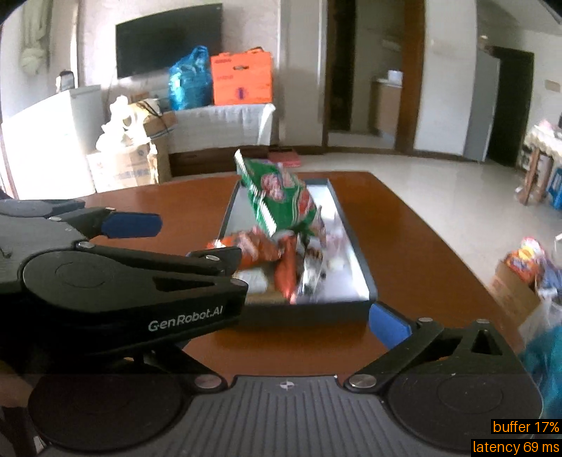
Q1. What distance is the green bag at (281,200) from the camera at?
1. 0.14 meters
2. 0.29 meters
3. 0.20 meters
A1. 2.

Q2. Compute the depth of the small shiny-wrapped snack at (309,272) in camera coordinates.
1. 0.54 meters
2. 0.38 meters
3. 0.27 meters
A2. 3.

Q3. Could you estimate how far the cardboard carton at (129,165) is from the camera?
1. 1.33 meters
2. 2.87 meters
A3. 1.

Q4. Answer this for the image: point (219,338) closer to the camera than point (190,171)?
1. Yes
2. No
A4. 1.

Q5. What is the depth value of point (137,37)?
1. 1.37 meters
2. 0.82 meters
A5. 1.

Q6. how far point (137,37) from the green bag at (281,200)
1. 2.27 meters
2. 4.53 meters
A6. 1.

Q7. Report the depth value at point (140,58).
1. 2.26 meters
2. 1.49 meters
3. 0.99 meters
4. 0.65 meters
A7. 2.

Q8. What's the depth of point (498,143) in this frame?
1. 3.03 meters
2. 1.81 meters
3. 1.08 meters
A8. 1.

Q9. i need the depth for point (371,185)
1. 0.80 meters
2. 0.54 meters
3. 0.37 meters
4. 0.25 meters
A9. 2.

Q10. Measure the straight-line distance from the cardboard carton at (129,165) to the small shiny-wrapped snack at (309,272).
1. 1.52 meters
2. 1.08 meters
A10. 1.

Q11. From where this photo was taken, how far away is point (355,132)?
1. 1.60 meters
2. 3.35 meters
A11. 2.

